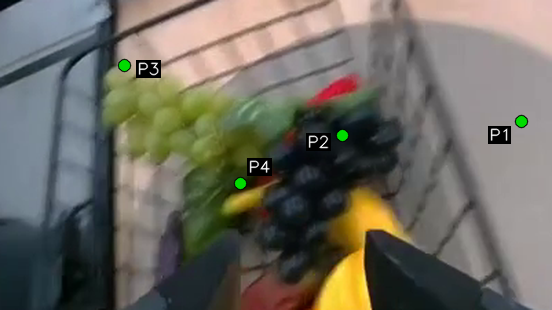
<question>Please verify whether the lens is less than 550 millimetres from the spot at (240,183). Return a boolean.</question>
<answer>true</answer>
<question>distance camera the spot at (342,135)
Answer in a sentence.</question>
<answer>The spot at (342,135) appears at a camera distance of 254 millimetres.</answer>
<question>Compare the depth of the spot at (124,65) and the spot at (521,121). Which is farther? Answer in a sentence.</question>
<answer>Ranking the spot at (124,65) and the spot at (521,121) by depth, the farther comes out as the spot at (124,65).</answer>
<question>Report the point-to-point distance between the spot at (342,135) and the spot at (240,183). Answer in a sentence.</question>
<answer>The segment joining the spot at (342,135) and the spot at (240,183) has a length of 75 millimetres.</answer>
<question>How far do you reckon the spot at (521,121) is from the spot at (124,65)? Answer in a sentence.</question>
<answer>The spot at (124,65) lies at a distance from the spot at (521,121) of about 390 millimetres.</answer>
